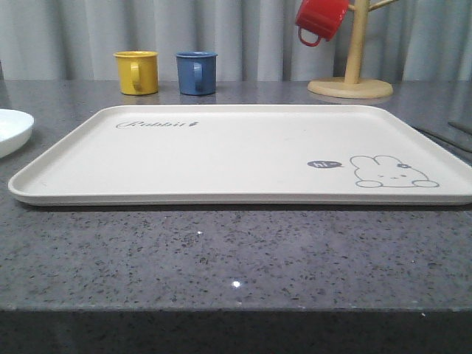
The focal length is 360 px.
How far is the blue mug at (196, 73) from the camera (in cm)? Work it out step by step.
Opposite edges: (178, 73), (215, 73)
Real size ≈ 6.4 cm
Apparent size = 215 − 178 = 37 px
Distance from the camera = focal length × real size / apparent size = 360 × 6.4 / 37 = 62.3 cm
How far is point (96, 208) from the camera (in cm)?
27.3
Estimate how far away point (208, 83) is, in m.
0.634
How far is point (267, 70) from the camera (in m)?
0.761
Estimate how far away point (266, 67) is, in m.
0.758
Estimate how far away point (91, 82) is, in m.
0.837
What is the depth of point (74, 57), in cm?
82.5
